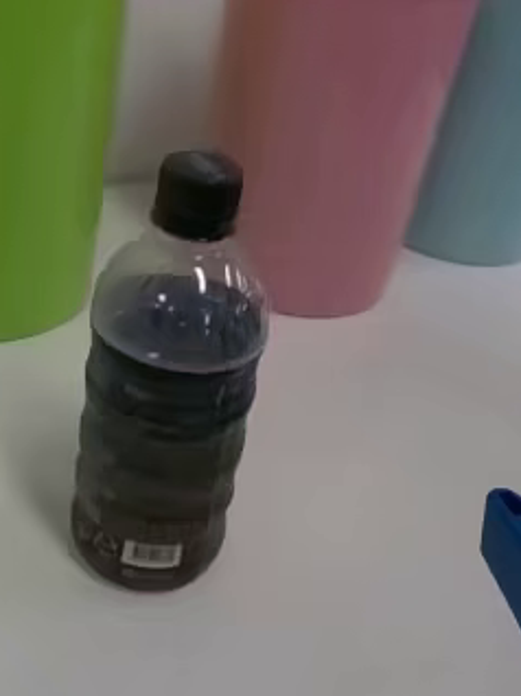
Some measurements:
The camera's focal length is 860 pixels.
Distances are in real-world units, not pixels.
Query: what is distance between the point at [66, 515] and the point at [517, 686]
Result: roughly 201mm
Query: Measure the straight-line distance from the point at [377, 445] to the point at [423, 600].
Result: roughly 105mm
Query: At which pixel can you see the light blue bin, and how far away, in mm?
Result: [519, 97], 617mm
Query: Give a pixel on the pink bin, and its distance along the optical axis in mm.
Result: [340, 117], 505mm
Query: Give a pixel on the small PET bottle, and its distance along the optical axis in mm.
Result: [167, 373], 307mm
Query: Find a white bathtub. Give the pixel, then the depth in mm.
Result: white bathtub not found
